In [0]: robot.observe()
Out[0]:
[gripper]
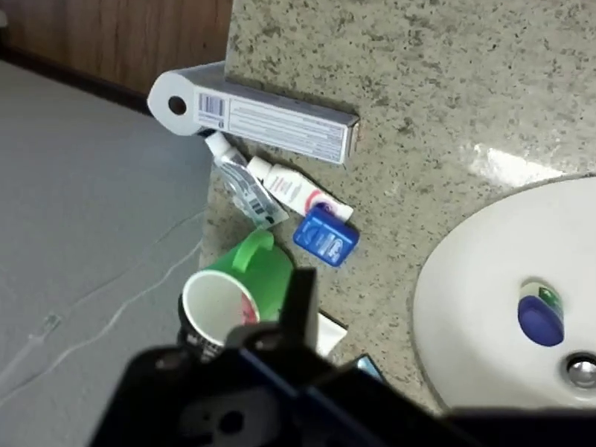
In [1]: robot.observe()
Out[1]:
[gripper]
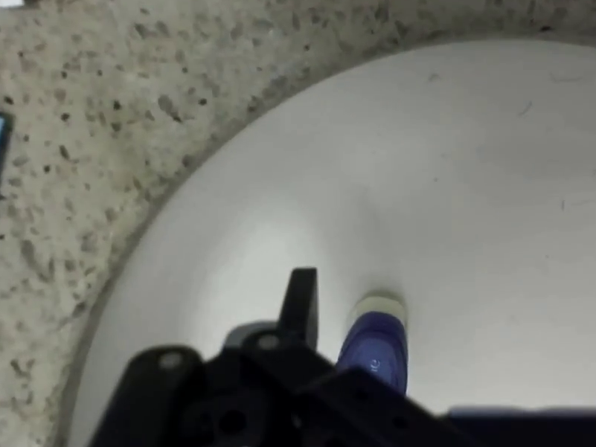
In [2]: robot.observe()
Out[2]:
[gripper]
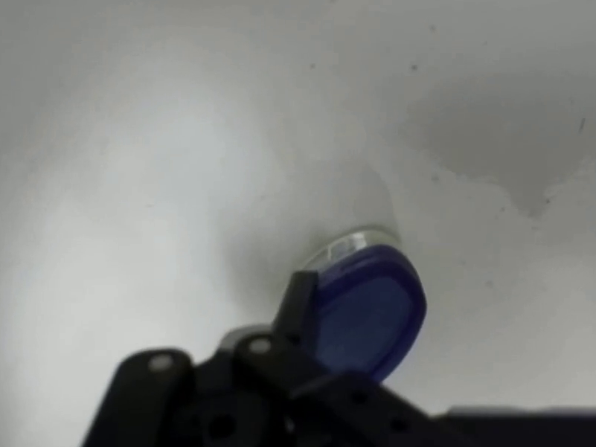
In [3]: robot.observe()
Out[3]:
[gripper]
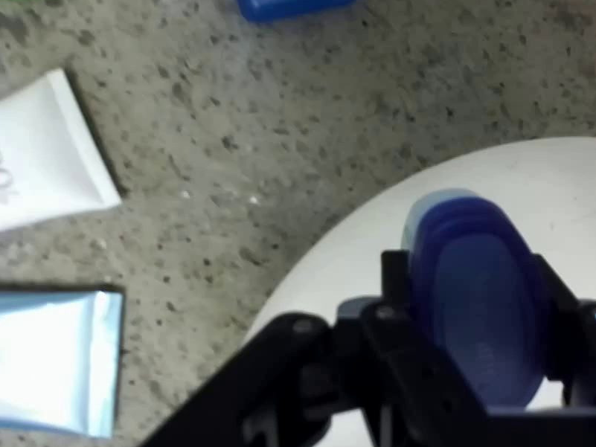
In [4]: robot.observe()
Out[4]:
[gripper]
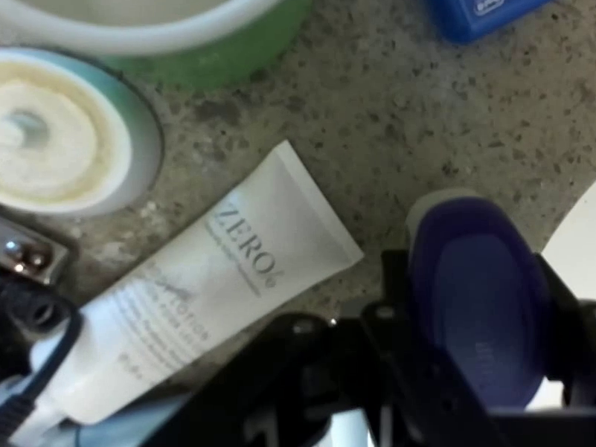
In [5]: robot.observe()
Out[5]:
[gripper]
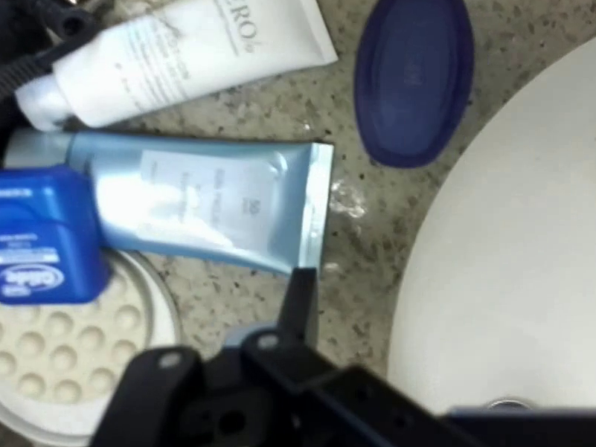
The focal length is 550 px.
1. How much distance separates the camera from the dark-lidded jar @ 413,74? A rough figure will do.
It's 16 cm away.
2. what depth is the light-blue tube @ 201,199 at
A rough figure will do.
Depth: 21 cm.
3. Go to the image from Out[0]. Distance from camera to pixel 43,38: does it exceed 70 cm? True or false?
true
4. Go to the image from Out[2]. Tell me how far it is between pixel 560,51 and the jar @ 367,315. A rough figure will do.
Roughly 11 cm in a straight line.
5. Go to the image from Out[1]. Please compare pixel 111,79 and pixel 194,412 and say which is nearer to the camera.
pixel 194,412
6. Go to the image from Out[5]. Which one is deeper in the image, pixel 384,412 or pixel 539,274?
Pixel 539,274 is more distant.
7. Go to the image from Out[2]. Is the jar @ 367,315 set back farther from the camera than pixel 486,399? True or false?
false
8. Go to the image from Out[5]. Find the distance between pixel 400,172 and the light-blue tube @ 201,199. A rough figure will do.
Around 8 cm.
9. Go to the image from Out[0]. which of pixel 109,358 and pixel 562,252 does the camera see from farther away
Pixel 109,358, it's more distant.
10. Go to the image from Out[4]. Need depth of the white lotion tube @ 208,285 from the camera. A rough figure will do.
It's roughly 16 cm from the lens.
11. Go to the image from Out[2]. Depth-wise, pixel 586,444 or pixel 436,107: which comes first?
I'd say pixel 586,444.
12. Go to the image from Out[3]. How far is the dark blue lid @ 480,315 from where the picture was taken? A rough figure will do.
Approximately 13 cm.
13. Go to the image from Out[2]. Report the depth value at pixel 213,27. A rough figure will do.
I'd say 17 cm.
